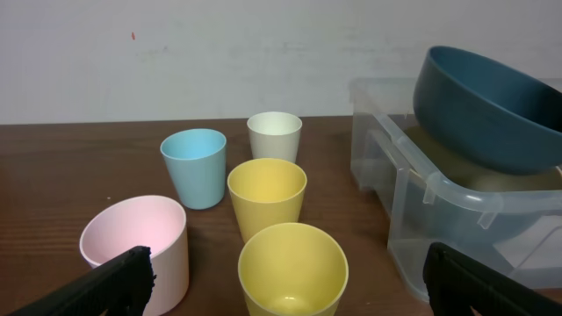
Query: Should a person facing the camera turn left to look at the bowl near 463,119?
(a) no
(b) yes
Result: b
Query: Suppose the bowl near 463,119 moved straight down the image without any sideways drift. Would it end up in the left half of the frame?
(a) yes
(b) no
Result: b
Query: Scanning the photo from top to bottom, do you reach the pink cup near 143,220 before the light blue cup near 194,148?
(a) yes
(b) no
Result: b
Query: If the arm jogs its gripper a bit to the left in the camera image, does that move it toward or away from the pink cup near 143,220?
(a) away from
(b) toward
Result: b
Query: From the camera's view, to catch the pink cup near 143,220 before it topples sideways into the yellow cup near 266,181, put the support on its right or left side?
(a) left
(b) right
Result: b
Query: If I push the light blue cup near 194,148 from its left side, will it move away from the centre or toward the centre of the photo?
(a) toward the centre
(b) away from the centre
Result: a
